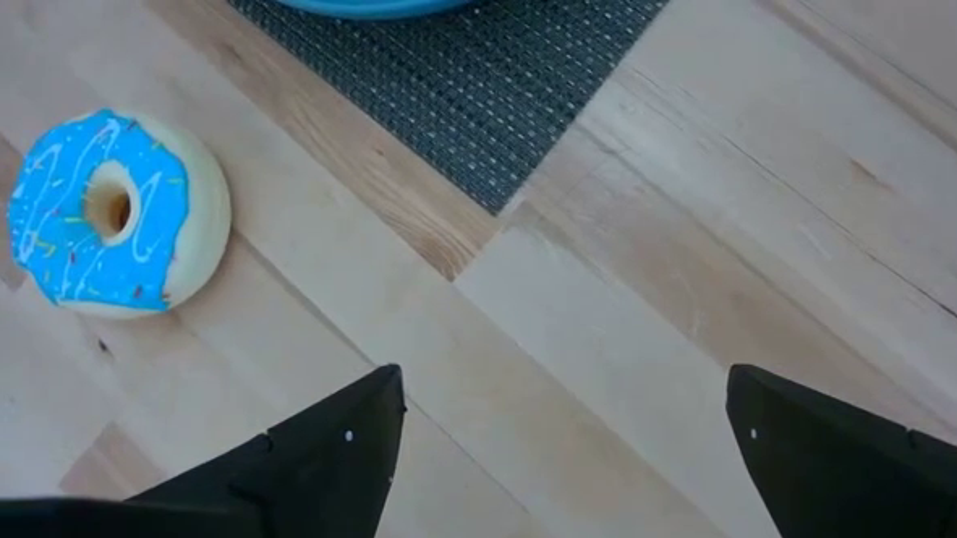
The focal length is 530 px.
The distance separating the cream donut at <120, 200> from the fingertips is 202 millimeters.
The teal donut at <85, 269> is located 192 millimeters from the end effector's fingertips.
